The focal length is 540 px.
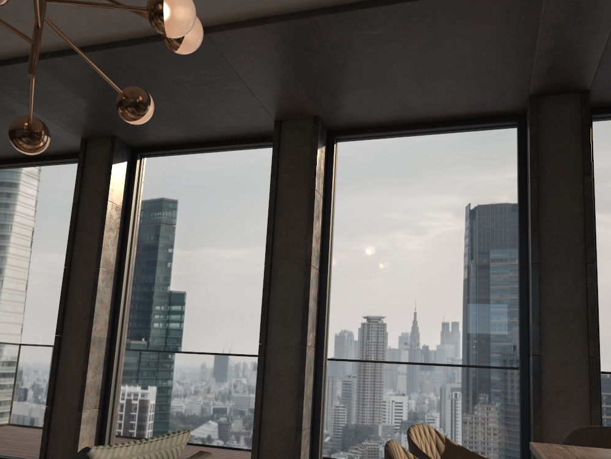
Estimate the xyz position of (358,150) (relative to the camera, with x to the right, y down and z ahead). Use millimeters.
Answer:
(433, -645, 4539)

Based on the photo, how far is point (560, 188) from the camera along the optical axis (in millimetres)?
3709

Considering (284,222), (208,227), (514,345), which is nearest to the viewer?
(514,345)

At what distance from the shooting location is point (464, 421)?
373 centimetres

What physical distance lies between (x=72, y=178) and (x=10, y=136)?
2.78 meters

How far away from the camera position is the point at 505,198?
4.07 meters

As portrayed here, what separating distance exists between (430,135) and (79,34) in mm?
2604

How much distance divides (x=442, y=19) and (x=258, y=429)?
2.94 metres

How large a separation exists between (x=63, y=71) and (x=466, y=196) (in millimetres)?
3069

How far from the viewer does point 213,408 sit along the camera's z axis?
4.33m

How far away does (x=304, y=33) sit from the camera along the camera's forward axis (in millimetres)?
3389

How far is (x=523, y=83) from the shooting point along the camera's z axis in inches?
149

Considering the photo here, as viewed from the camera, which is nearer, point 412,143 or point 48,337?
point 412,143

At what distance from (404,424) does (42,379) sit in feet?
10.9

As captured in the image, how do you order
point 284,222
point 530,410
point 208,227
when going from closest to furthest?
1. point 530,410
2. point 284,222
3. point 208,227

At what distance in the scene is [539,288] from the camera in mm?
3552

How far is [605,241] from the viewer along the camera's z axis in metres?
3.78

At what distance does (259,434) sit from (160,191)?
2396 millimetres

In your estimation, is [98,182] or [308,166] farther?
[98,182]

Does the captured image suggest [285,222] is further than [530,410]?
Yes

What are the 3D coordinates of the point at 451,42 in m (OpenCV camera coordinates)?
(0.88, -1.12, 3.39)

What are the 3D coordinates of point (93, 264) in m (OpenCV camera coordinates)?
(-1.86, 0.31, 4.74)

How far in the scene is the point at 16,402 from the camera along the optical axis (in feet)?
16.2
